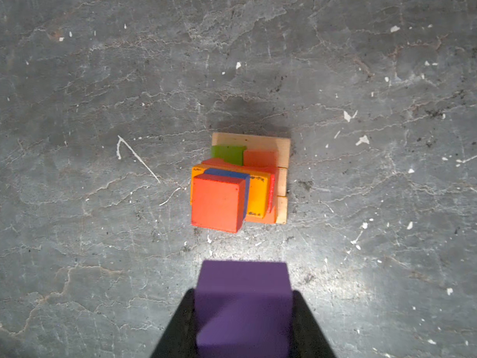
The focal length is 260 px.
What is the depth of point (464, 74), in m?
0.209
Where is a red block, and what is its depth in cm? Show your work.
Pixel: (219, 202)
Opposite edges: (214, 229), (221, 176)
Apparent size = √((221 − 214)² + (229 − 176)²) = 53 px
True size ≈ 3.1 cm
Depth = focal length × true size / apparent size = 260 × 3.1 / 53 = 15.2 cm
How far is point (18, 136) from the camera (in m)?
0.330
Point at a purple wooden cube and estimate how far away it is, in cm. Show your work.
Pixel: (244, 291)
Opposite edges: (195, 312), (291, 315)
Apparent size = √((291 − 195)² + (315 − 312)²) = 96 px
True size ≈ 3.0 cm
Depth = focal length × true size / apparent size = 260 × 3.0 / 96 = 8.1 cm
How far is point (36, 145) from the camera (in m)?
0.324
